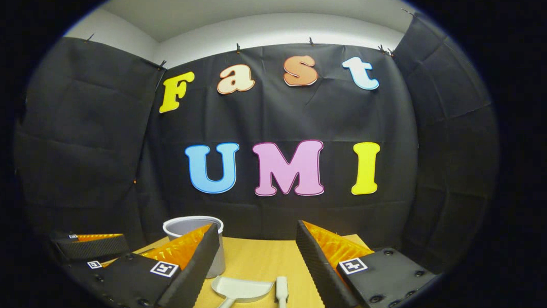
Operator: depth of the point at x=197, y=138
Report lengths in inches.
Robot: 25.4 in.
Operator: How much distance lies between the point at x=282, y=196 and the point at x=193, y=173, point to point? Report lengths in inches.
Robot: 15.5 in.
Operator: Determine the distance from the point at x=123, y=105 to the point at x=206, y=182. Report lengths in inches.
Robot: 29.2 in.
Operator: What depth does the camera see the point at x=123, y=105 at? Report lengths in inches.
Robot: 24.1 in.
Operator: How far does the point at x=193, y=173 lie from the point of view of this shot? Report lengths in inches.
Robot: 25.6 in.
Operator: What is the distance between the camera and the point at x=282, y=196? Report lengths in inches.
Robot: 23.4 in.
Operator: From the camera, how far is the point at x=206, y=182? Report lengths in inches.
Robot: 25.1 in.
